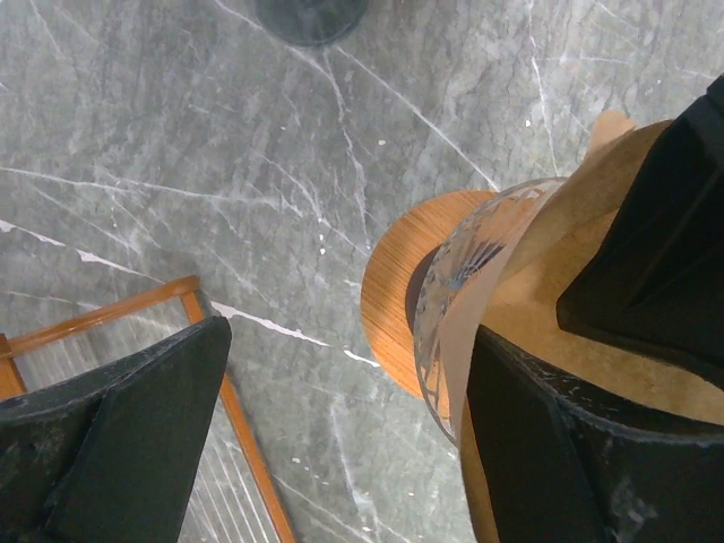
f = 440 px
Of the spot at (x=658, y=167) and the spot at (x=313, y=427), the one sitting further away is the spot at (x=313, y=427).
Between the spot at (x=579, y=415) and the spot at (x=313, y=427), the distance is 31.1 cm.
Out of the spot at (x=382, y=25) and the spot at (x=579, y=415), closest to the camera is the spot at (x=579, y=415).
